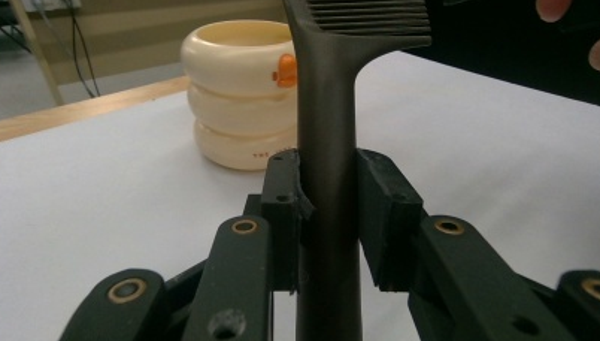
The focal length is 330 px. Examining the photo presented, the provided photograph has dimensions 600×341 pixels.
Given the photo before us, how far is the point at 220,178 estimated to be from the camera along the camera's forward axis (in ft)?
0.852

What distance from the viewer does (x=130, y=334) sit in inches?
1.91

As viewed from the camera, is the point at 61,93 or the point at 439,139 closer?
the point at 439,139

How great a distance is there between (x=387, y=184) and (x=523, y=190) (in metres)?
0.243

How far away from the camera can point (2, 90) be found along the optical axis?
1.984 meters

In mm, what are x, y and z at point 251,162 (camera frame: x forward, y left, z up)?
(254, 38, 6)

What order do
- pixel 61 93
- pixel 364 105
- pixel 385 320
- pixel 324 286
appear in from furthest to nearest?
pixel 61 93, pixel 364 105, pixel 385 320, pixel 324 286

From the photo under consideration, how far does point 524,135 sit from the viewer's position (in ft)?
1.096

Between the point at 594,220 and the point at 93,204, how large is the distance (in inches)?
14.34

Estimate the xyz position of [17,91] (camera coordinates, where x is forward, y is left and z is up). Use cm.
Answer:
(197.4, 176.1, 48.8)

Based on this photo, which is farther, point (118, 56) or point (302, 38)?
point (118, 56)

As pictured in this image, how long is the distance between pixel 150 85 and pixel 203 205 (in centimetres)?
30.1

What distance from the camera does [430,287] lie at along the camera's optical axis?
71mm

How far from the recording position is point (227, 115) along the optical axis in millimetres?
236

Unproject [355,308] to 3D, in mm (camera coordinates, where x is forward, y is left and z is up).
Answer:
(87, -15, -37)

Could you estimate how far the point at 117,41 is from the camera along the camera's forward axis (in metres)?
1.279

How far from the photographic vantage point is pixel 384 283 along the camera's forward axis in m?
0.081

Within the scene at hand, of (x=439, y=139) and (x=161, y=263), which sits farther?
(x=439, y=139)

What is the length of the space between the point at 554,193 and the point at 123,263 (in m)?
0.320

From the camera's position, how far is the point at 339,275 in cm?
8.6

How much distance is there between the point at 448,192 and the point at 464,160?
0.179 feet

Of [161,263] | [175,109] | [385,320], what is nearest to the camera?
[385,320]

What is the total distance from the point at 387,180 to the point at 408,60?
1.584 feet
